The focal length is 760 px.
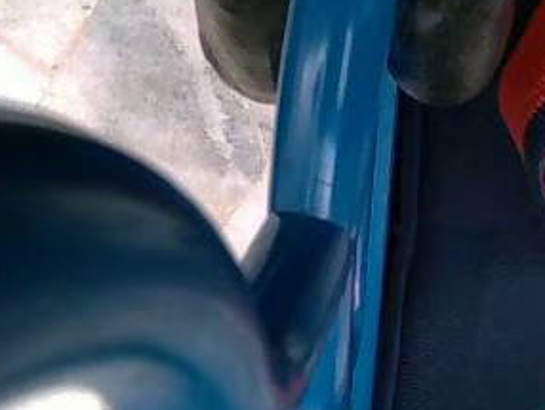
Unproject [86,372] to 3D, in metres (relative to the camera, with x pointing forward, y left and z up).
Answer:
(0.053, 0.012, -0.011)

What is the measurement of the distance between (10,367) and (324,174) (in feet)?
0.089

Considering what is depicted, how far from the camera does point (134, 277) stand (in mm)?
51

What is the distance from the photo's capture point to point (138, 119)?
815 millimetres

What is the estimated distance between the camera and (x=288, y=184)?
65 millimetres

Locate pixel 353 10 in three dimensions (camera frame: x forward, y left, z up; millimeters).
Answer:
(58, -6, 15)

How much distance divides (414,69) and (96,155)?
36 mm

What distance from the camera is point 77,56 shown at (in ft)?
2.663

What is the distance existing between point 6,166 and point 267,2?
0.029 m

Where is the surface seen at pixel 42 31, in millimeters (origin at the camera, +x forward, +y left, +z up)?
(814, 237, 181)

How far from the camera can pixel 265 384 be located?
0.216ft

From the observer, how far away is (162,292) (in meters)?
0.053

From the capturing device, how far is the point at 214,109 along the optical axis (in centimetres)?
79.0

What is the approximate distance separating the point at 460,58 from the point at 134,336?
0.044 meters

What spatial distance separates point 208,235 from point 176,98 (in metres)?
0.749

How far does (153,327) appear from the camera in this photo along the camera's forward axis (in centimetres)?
5.3

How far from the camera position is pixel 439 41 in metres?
0.072
